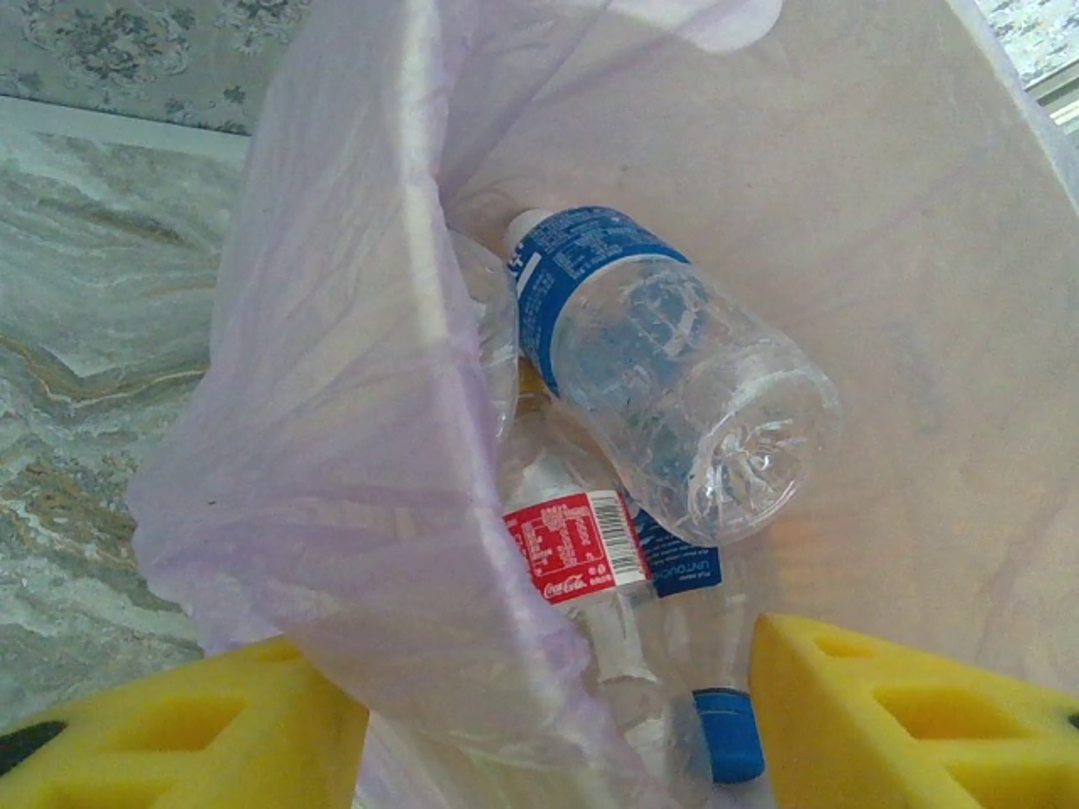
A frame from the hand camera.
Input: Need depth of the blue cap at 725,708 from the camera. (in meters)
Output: Approximately 0.249 m.
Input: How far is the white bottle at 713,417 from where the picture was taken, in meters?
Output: Close to 0.163 m.
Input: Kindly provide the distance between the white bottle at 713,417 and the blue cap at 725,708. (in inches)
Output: About 5.7 in.
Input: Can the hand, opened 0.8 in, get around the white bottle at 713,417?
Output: nope
